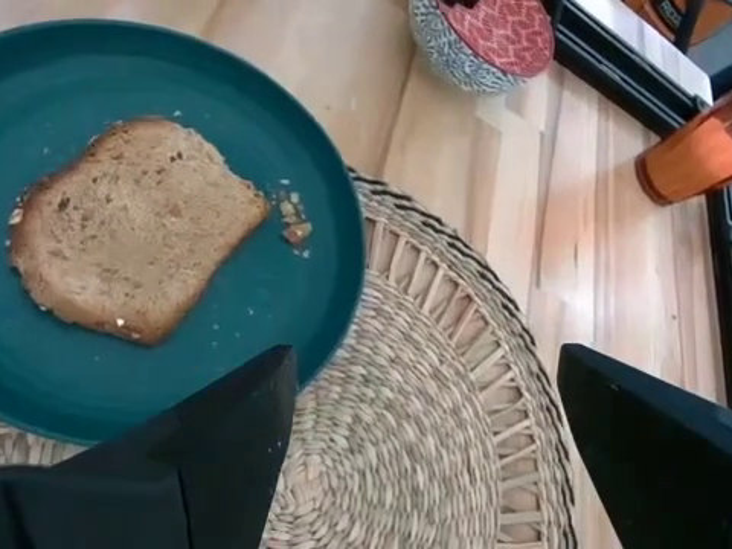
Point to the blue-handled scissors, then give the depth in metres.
Not in the image
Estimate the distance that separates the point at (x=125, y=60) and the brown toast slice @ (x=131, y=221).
0.080 m
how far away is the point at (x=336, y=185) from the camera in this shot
0.275 m
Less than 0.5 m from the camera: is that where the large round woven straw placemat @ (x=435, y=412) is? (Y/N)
Y
